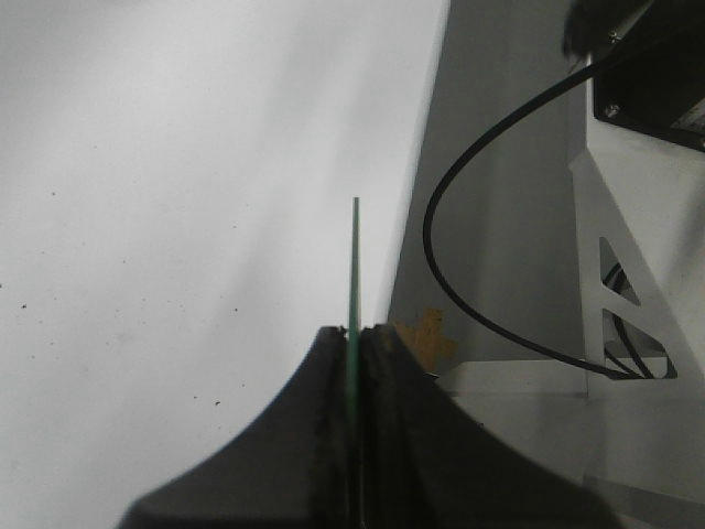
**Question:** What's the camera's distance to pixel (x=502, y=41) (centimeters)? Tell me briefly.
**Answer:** Depth: 145.6 centimetres.

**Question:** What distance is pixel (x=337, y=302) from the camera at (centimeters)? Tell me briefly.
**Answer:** 26.0 centimetres, roughly.

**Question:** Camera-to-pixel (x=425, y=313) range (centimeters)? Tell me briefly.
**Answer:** 108.5 centimetres, roughly.

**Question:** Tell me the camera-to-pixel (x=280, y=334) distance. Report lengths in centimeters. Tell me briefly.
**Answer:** About 24.7 centimetres.

